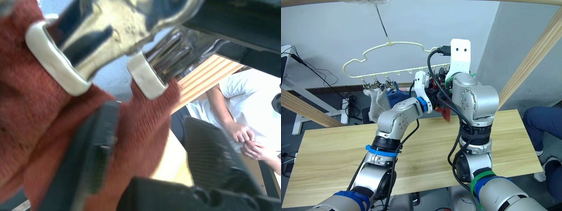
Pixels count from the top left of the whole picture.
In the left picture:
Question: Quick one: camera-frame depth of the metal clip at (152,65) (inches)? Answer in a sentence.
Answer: Measured from the camera, the metal clip at (152,65) is 3.2 in away.

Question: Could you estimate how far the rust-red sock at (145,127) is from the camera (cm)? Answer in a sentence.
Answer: The distance from the camera to the rust-red sock at (145,127) is 8.3 cm.

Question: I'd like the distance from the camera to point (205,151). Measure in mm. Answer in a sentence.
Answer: From the viewpoint of this photo, point (205,151) is 77 mm away.

